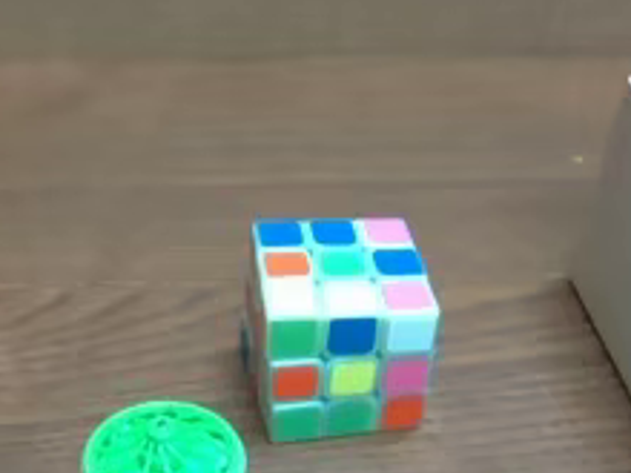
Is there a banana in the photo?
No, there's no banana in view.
Depth reading at the colourful puzzle cube at (342, 325)? No need to be exact. Use a full sentence.
From the lens, the colourful puzzle cube at (342, 325) is about 30 cm away.
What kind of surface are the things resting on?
A brown wood-grain surface
Along the viewing direction, how far away is the point at (362, 376)? No need to be exact. Use a full sentence.
The z-distance from the camera to the point at (362, 376) is 32 cm.
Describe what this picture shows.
A scrambled, colourful puzzle cube sits near a bright green, round openwork object, with part of a greyish object at the right edge.
Does the camera see the point at (202, 391) from a shorter distance than the point at (210, 247)? Yes or no?
Yes.
